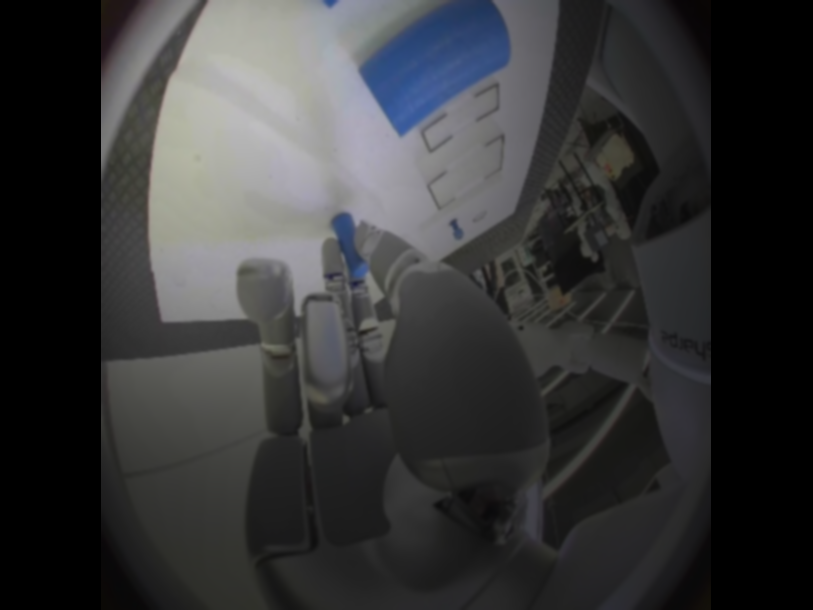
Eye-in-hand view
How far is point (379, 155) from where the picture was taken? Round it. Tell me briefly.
The distance between the lens and point (379, 155) is 4 inches.
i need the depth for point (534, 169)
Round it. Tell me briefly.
The depth at point (534, 169) is 8 inches.
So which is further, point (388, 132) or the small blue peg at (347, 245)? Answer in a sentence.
Between the small blue peg at (347, 245) and point (388, 132), the one that lies farther from the camera is the small blue peg at (347, 245).
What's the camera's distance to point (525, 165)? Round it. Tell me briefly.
The depth at point (525, 165) is 7 inches.
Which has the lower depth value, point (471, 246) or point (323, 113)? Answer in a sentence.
Weighing point (471, 246) against point (323, 113) for camera distance, the nearer is point (323, 113).
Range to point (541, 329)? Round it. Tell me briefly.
In camera coordinates, point (541, 329) has a depth of 14 inches.
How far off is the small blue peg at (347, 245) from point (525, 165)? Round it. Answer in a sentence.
Point (525, 165) and the small blue peg at (347, 245) are 9 inches apart.
